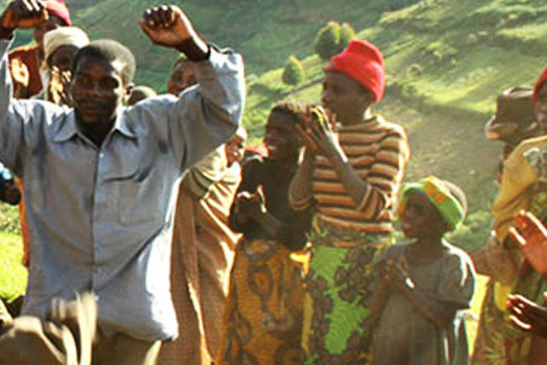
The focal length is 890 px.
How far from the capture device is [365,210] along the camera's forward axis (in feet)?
13.0

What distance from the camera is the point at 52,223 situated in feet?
10.4

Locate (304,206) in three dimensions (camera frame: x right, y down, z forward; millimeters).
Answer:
(145, 113, 4235)

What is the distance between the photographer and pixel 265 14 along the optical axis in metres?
56.4

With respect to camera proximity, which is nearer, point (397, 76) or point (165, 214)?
point (165, 214)

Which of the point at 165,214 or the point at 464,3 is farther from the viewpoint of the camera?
the point at 464,3

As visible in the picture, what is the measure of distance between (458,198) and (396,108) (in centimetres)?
2916

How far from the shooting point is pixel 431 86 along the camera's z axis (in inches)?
1306

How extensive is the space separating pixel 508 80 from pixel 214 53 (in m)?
28.5

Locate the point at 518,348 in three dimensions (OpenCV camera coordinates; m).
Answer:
(1.13, 0.77, 4.20)

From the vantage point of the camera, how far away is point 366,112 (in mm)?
4203

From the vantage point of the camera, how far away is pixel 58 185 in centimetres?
318

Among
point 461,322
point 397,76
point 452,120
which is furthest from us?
point 397,76

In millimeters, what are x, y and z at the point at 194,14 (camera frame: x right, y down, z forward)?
(-5107, -10900, 57504)

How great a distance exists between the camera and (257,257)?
176 inches

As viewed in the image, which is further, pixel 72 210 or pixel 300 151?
pixel 300 151

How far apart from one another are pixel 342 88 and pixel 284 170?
64cm

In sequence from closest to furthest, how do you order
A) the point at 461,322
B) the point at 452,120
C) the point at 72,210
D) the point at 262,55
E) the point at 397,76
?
the point at 72,210 → the point at 461,322 → the point at 452,120 → the point at 397,76 → the point at 262,55

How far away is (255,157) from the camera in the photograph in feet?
15.4

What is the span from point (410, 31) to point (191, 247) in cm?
3848

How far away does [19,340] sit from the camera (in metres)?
2.09

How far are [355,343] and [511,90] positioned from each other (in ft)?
6.08

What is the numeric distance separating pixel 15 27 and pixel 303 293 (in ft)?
6.95
